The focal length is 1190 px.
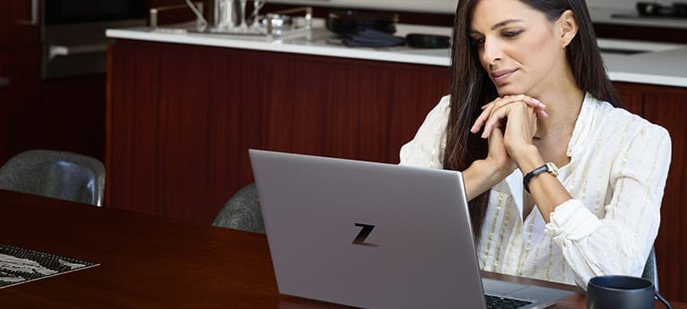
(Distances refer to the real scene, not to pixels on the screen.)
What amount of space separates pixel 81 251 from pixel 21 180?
886 mm

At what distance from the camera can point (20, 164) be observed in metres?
2.83

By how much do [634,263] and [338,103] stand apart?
203cm

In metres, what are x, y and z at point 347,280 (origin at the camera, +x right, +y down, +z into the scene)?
(0.01, 0.17, 1.66)

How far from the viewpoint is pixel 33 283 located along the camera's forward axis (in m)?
1.79

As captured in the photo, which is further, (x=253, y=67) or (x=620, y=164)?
(x=253, y=67)

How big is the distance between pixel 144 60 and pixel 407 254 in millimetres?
2745

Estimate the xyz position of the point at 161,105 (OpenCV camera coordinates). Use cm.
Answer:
(-64, -17, 416)

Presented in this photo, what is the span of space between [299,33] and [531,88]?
2.17 metres

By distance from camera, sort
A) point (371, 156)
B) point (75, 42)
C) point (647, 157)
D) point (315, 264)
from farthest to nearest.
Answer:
point (75, 42) → point (371, 156) → point (647, 157) → point (315, 264)

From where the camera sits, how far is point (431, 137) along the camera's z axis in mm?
2254

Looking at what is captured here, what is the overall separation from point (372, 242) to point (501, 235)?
0.61 meters

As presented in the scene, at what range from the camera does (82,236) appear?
2.12 m

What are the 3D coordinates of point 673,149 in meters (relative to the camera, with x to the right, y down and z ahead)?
(0.90, -0.01, 3.25)

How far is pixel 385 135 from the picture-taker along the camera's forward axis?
3741mm

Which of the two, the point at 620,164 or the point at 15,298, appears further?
the point at 620,164

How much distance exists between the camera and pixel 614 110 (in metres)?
2.12

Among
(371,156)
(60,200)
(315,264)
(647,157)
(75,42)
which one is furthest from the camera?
(75,42)

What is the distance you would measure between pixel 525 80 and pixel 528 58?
0.04 metres

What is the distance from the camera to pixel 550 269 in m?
2.11

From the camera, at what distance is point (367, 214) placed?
1572 millimetres

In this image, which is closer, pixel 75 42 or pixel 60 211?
pixel 60 211

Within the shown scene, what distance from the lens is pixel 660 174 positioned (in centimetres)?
198
